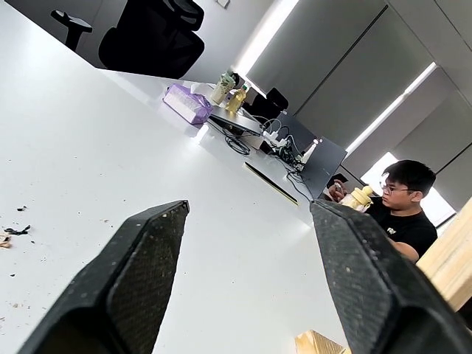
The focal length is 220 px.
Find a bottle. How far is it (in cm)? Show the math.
Pixel: (359, 200)
Edge pixels: (352, 192), (367, 207)
Size in pixels = √((367 - 352)² + (207 - 192)²) = 21 px
True size ≈ 7.7 cm
Depth = focal length × true size / size in pixels = 220 × 7.7 / 21 = 80.7 cm
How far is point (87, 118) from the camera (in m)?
0.303
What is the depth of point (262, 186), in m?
0.609
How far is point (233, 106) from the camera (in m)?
1.155
